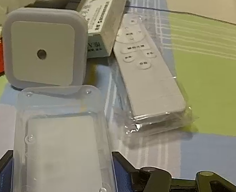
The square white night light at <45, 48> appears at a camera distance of seven inches.
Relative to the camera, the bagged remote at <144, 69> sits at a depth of eight inches.
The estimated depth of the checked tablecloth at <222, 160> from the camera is seven inches.
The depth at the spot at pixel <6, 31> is seven inches.
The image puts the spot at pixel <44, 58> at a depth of seven inches.
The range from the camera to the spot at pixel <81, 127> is six inches.
